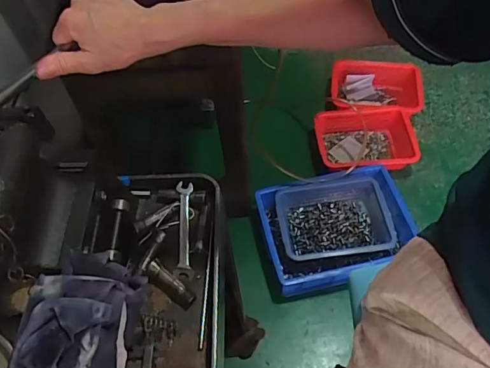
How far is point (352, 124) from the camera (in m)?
1.42
